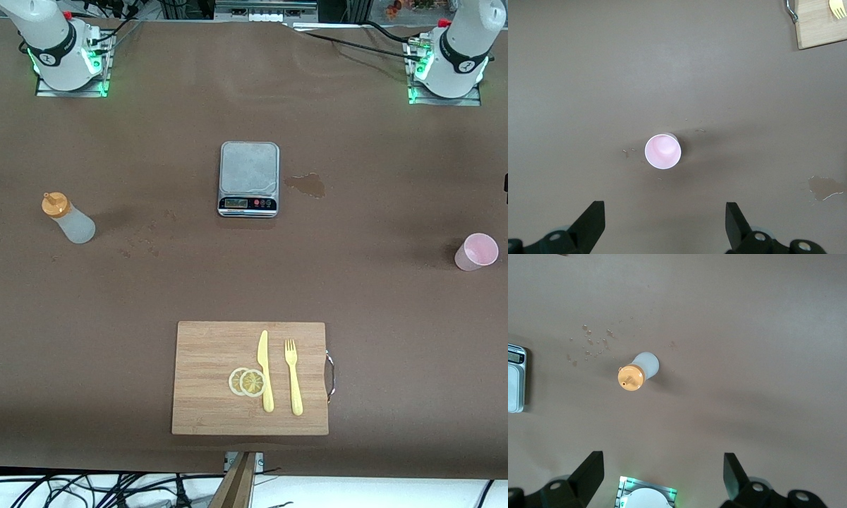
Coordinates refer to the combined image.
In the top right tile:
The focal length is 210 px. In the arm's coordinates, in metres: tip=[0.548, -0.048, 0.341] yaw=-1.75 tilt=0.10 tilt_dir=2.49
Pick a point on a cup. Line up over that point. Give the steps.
Cup: pixel (662, 151)
Spot straight below the gripper: (681, 129)
Offset right in the image: about -0.048 m
Offset up in the image: about -0.052 m
Image right, in the arm's axes = (cos(yaw), sin(yaw)) = (cos(-1.75), sin(-1.75)) = (-0.178, -0.984)
Image up, in the arm's axes = (-sin(yaw), cos(yaw)) = (0.984, -0.178)
Move = offset right * image right + offset up * image up = -0.048 * (-0.178, -0.984) + (-0.052) * (0.984, -0.178) = (-0.043, 0.056) m
New position = tip + move = (0.548, -0.048) + (-0.043, 0.056) = (0.505, 0.008) m
Length of the move = sqrt((-0.043)^2 + 0.056^2) = 0.071 m
Lined up before moving (within 0.02 m)? 0.071 >= 0.02, so no
